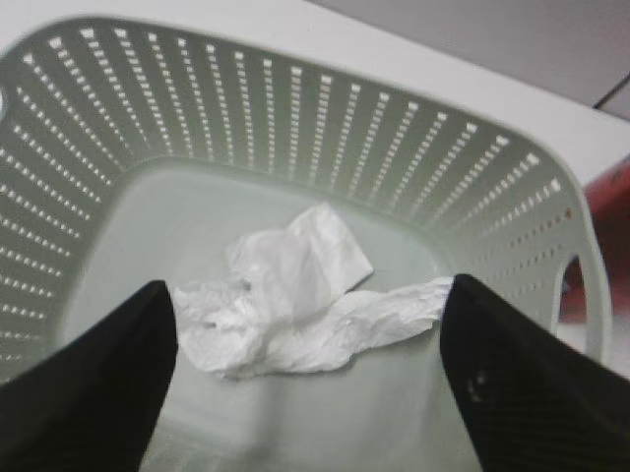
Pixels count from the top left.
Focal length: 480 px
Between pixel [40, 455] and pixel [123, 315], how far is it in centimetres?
about 3.8 centimeters
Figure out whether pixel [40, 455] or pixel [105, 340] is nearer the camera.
pixel [40, 455]
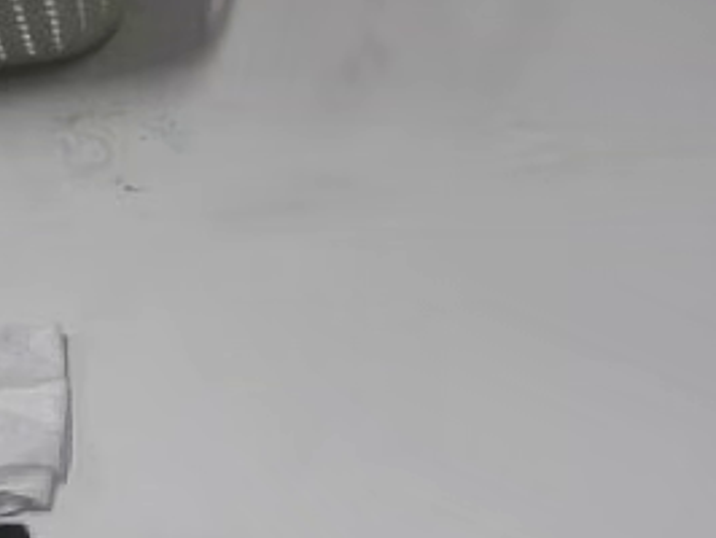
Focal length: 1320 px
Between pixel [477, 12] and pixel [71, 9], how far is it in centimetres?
about 15.2 centimeters
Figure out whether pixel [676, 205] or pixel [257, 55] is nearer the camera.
pixel [676, 205]
